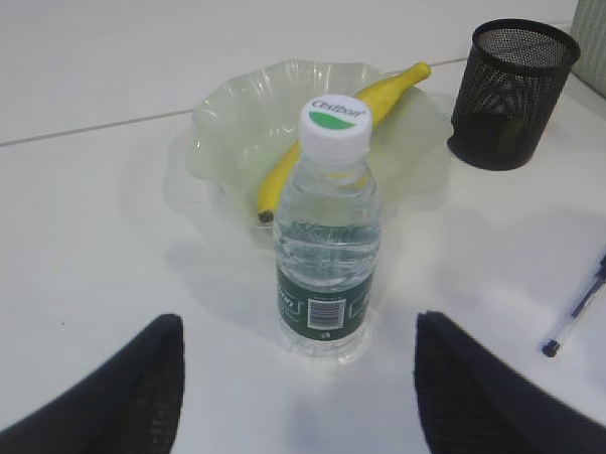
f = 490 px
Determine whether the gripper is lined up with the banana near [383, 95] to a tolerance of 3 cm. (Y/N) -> N
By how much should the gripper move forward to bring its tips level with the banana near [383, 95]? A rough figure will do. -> Approx. 34 cm
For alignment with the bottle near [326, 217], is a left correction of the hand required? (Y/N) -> N
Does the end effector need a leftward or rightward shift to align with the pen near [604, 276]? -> Right
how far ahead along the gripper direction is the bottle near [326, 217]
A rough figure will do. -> Approx. 12 cm
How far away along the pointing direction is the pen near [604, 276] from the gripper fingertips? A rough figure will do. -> Approx. 23 cm
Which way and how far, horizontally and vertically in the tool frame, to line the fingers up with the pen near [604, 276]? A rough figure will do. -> 23 cm to the right, 10 cm down
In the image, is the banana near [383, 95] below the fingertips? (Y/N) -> N
